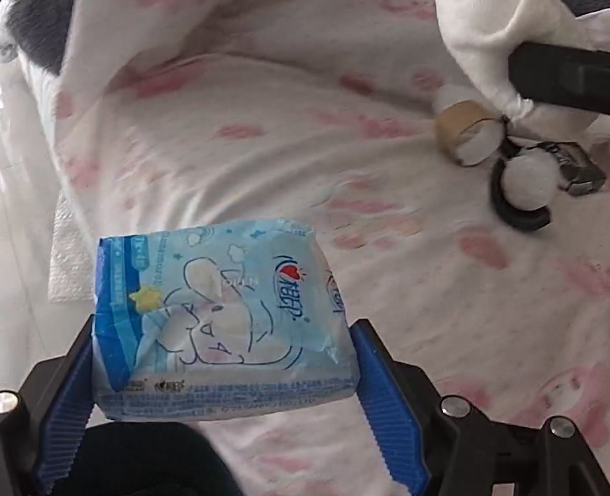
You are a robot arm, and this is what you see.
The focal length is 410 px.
**Checking: how far is the surface at x=55, y=296 from my camera right now?**
59.9 centimeters

**Which of these two is further from the camera: the surface at x=59, y=414, the surface at x=303, y=349?**
the surface at x=303, y=349

**Which of the surface at x=478, y=293 and the surface at x=47, y=395 is at the greater distance from the camera?**
the surface at x=478, y=293

**Checking: how far is the surface at x=489, y=347 from my camera right now?**
16.7 centimeters

**Camera distance of the surface at x=506, y=388?**
15.6 centimeters

**Between the surface at x=47, y=395 and the surface at x=478, y=293, what's the distance?**
18.0 centimeters

